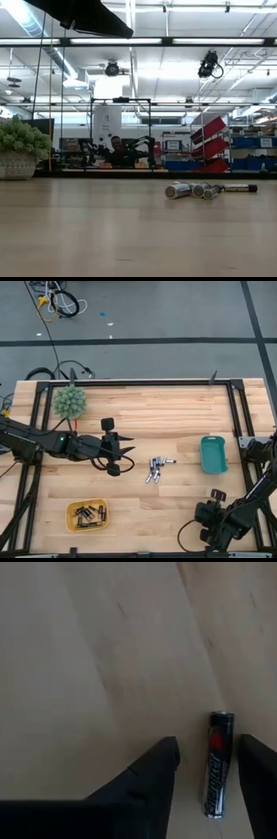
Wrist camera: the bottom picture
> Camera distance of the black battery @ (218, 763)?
9.1 centimetres
